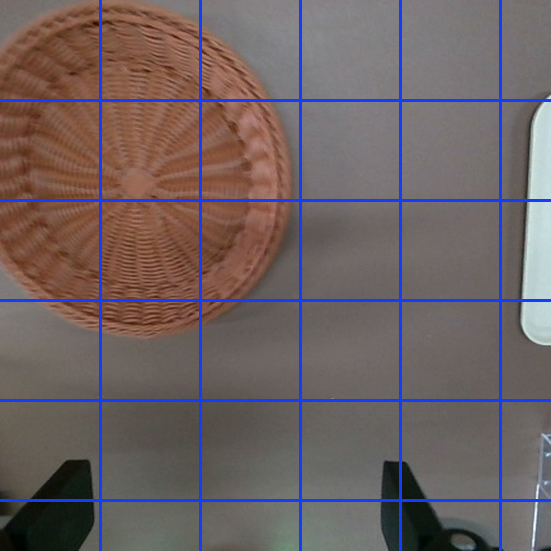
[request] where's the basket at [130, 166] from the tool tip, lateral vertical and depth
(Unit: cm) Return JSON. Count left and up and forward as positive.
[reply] {"left_cm": 13.0, "up_cm": 13.9, "forward_cm": 34.6}
